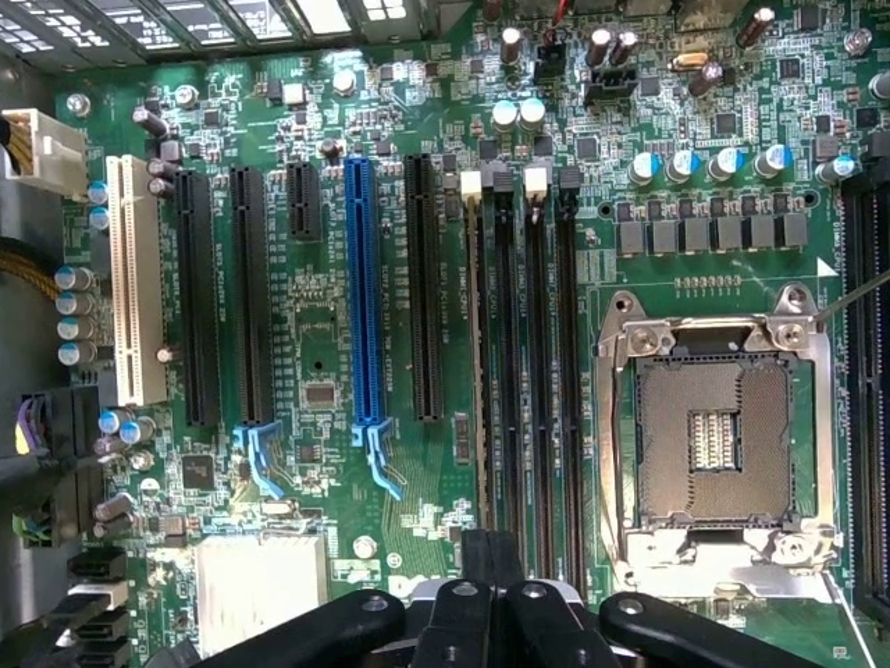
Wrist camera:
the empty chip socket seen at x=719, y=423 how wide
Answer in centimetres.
4.9
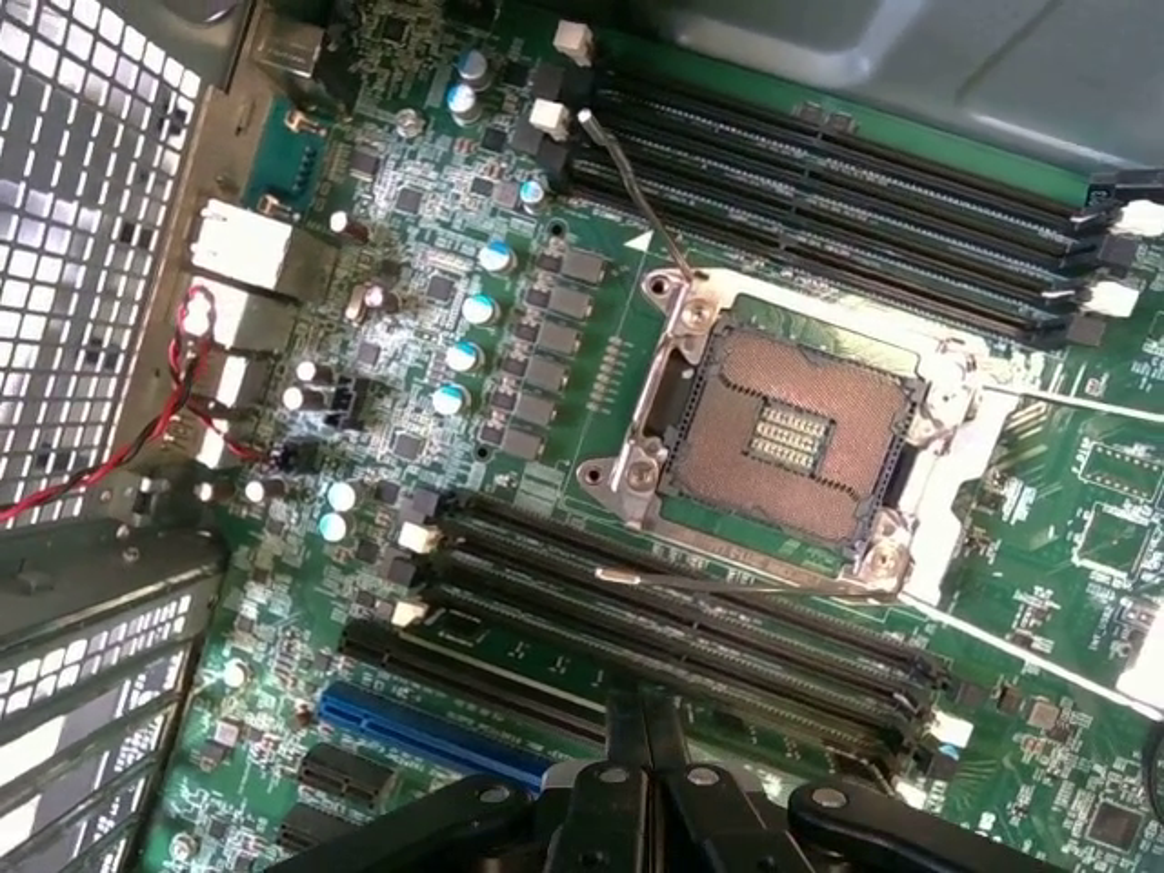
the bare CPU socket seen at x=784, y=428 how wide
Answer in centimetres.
5.8
